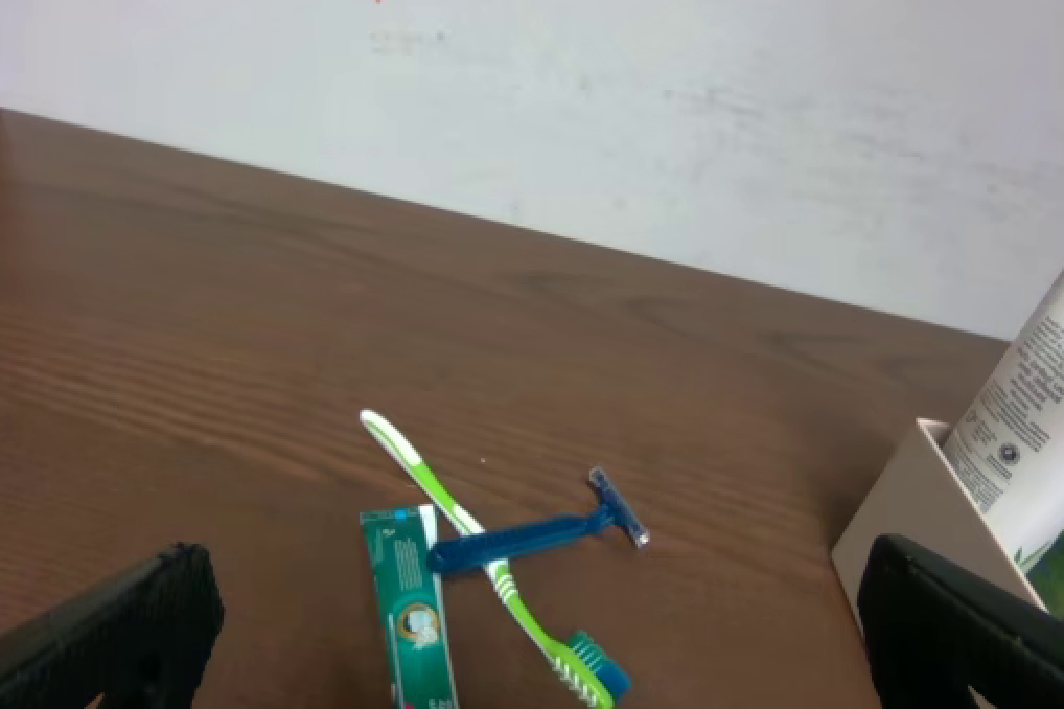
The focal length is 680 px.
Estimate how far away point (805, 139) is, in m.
0.548
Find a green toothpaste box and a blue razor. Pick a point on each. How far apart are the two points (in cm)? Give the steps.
Green toothpaste box: at (400, 530), depth ≈ 29.3 cm
Blue razor: at (465, 553), depth ≈ 28.5 cm
Difference across the image ≈ 3.0 cm
Depth difference = 29.3 - 28.5 = 0.8 cm
Total distance = √(difference across the image² + depth difference²) = √(3.0² + 0.8²) = 3.1 cm
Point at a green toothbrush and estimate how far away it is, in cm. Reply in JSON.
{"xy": [582, 664], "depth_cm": 25.8}
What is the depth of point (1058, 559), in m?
0.268
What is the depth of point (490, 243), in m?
0.582
